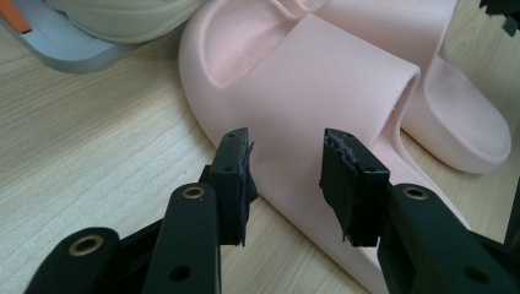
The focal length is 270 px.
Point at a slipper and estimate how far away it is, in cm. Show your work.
Location: (283, 77)
Endpoints: (258, 184), (395, 57)
Size in the image = sqrt((395 - 258)^2 + (184 - 57)^2) = 187 px
True size ≈ 10.2 cm
Distance from the camera = focal length * true size / size in the image = 270 * 10.2 / 187 = 14.7 cm
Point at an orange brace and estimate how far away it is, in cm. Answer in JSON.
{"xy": [16, 16], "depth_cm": 14.1}
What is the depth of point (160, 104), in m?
0.170
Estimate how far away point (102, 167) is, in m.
0.146
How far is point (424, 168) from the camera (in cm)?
23.0
